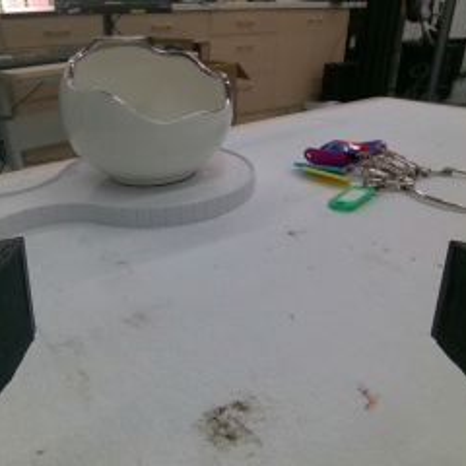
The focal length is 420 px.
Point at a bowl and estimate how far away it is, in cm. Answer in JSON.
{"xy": [146, 101], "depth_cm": 37.9}
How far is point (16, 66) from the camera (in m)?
1.389
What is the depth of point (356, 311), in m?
0.210
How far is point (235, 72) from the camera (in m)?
2.328
